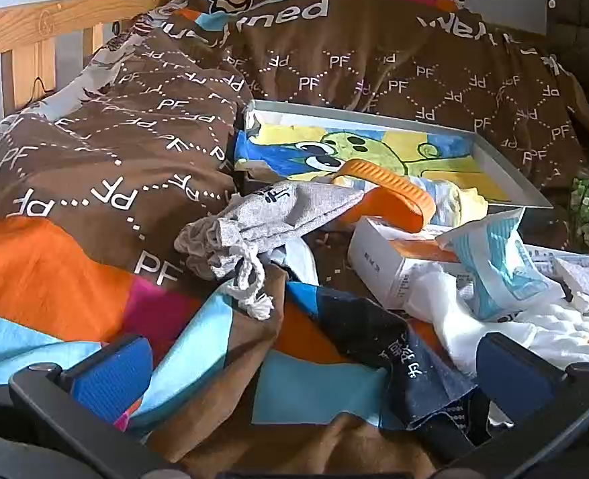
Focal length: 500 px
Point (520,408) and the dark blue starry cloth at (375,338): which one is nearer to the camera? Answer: point (520,408)
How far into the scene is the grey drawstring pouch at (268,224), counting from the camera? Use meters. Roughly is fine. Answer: 0.35
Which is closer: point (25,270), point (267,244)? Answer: point (25,270)
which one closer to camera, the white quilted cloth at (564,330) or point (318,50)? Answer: white quilted cloth at (564,330)
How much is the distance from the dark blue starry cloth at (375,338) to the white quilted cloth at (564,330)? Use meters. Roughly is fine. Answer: 0.14
